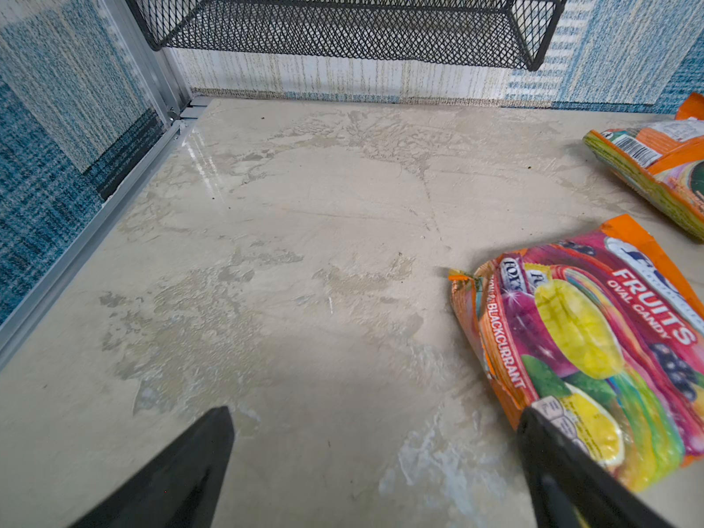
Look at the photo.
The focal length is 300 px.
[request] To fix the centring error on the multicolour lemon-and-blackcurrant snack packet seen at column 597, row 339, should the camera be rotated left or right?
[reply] Right
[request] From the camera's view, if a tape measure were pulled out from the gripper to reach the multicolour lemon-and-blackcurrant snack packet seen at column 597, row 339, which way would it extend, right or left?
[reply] Right
